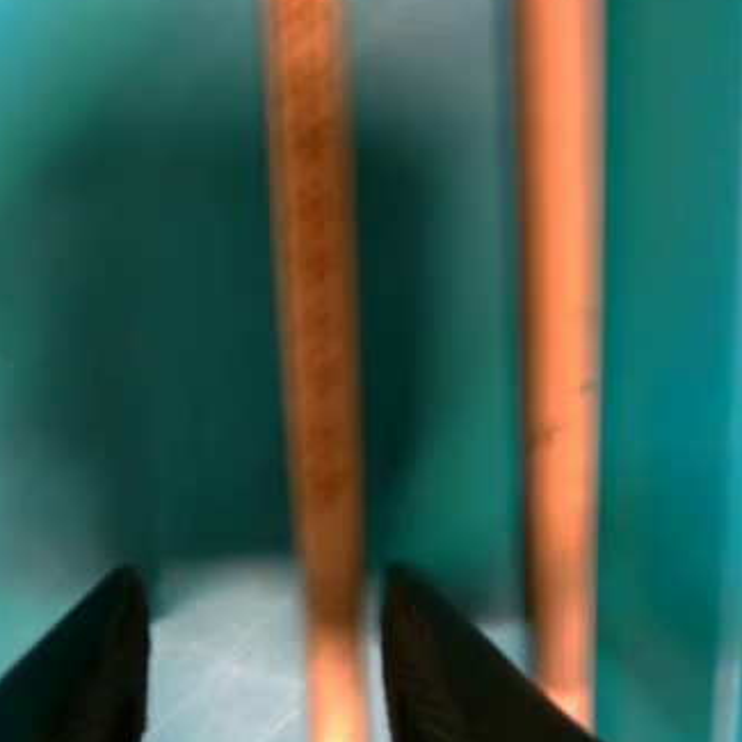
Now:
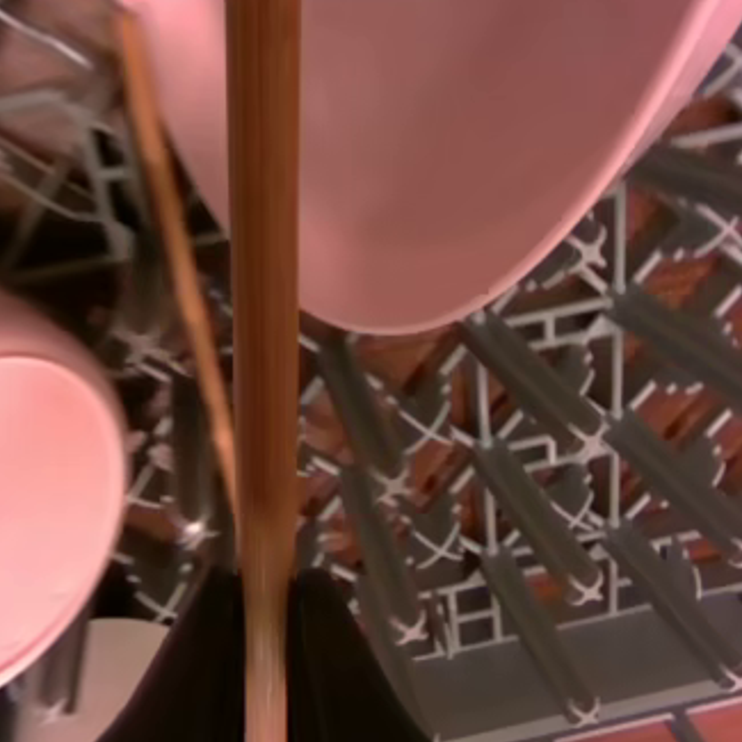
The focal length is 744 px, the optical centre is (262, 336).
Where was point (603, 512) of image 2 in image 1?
out of view
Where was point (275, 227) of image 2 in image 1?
moved
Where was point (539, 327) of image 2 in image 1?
out of view
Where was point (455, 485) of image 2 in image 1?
out of view
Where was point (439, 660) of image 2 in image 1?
out of view
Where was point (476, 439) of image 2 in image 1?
out of view
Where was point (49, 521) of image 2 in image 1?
out of view
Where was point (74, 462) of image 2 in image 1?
out of view
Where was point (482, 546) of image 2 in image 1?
out of view
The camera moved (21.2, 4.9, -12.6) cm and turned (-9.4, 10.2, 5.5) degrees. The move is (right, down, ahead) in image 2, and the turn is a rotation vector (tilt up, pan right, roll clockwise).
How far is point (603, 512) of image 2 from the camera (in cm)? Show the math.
Same point in image 1: out of view, so can't triangulate
Depth by eye ≈ 29.9 cm
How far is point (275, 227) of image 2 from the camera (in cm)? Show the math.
Same point in image 1: it moved, so can't triangulate
Depth by eye ≈ 7.7 cm
